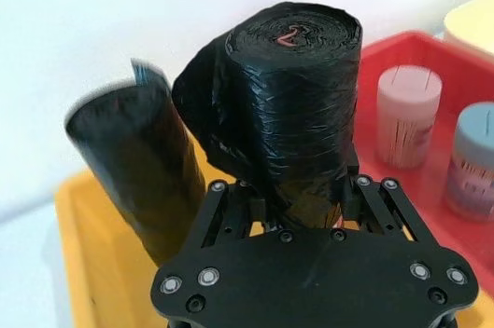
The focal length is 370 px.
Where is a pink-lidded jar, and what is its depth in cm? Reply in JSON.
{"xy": [408, 93], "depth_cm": 29.0}
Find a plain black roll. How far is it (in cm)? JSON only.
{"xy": [126, 130], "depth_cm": 15.8}
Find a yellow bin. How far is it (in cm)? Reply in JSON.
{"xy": [109, 266], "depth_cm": 26.7}
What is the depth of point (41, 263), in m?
0.302
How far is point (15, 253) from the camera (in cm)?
31.2
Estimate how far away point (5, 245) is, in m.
0.320
